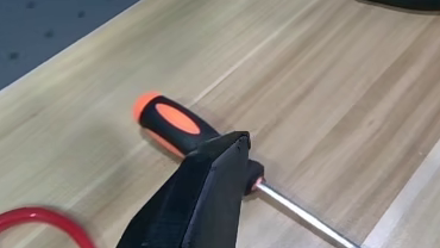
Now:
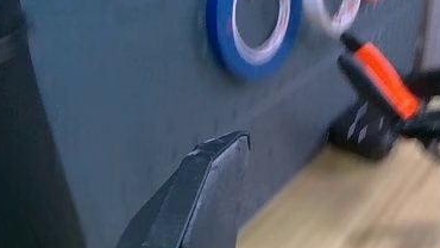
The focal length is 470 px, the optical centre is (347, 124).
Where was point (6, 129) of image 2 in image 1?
out of view
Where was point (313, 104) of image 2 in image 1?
out of view
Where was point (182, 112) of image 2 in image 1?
out of view
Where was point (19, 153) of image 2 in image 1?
out of view
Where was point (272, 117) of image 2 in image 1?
out of view
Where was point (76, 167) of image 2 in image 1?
out of view
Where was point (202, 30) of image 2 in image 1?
out of view
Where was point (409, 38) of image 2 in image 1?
out of view
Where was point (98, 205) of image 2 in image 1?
out of view
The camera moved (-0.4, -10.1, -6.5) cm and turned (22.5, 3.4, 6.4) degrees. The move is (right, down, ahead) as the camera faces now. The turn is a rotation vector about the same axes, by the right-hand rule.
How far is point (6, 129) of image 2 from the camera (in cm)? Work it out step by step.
Match in image 1: out of view, so can't triangulate
Depth by eye ≈ 15.6 cm
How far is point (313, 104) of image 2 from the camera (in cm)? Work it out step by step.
Match in image 1: out of view, so can't triangulate
Depth by eye ≈ 55.8 cm
